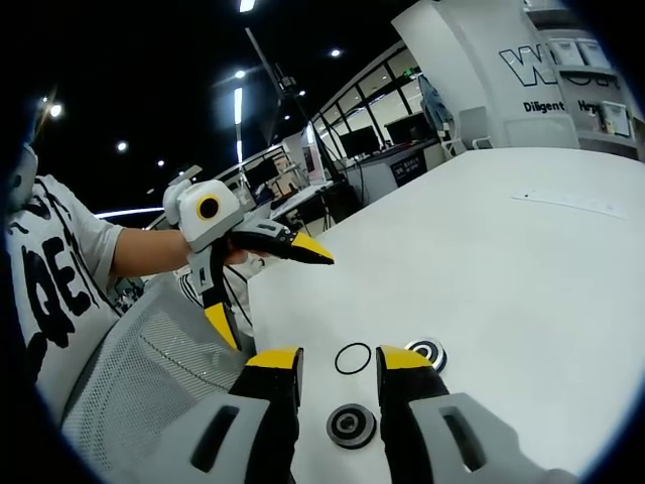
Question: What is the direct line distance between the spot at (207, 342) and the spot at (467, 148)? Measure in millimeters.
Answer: about 2548 mm

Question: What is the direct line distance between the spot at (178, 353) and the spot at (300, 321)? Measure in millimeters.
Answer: about 195 mm

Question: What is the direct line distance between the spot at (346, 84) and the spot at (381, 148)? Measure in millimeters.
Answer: about 1917 mm

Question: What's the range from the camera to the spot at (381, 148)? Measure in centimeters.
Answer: about 269 cm

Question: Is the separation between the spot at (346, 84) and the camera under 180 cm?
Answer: no

